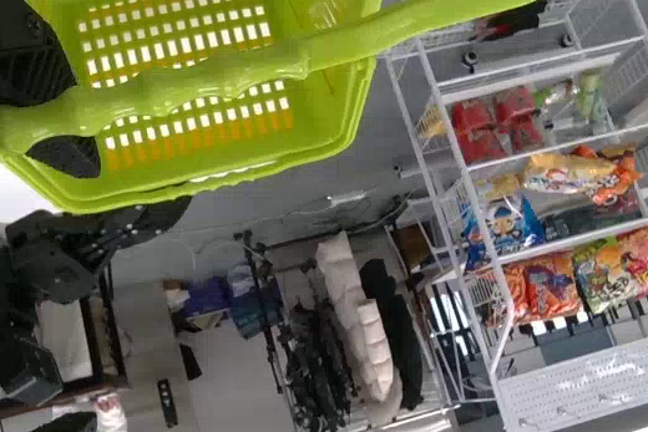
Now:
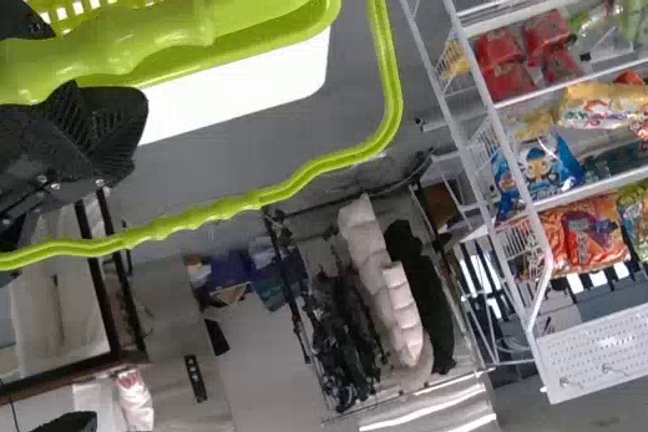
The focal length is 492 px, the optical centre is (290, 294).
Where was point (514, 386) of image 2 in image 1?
[478, 423]
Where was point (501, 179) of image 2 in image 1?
[470, 233]
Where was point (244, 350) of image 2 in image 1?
[217, 376]
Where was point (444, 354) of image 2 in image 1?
[413, 390]
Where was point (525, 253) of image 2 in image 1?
[490, 301]
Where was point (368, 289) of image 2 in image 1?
[342, 324]
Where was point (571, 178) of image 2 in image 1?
[532, 235]
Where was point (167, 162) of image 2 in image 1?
hidden
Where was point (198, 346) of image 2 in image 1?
[172, 371]
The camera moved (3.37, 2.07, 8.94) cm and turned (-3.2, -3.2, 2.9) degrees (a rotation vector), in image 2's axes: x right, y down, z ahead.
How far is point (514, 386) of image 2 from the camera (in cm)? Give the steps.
In image 1: (478, 423)
Lens distortion: small
Without the rotation = (478, 423) rotated by (3.2, 3.2, -2.9) degrees = (513, 386)
Parallax in x = 513 - 514 = -1 px, too small to triangulate
Depth by eye ≈ 798.1 cm
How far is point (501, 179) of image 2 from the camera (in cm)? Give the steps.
In image 1: (470, 233)
Lens distortion: small
Without the rotation = (470, 233) rotated by (3.2, 3.2, -2.9) degrees = (500, 193)
Parallax in y = 193 - 179 = 14 px
Pixels from centre = 193 - 294 = -101 px
Depth = (focal length × move down - pixels from centre × move ahead) / parallax = (492 × 2.07 - (-101) × 8.94) / 14 = (1018.44 - (-902.94)) / 14 = 1921.38 / 14 = 137.2 cm
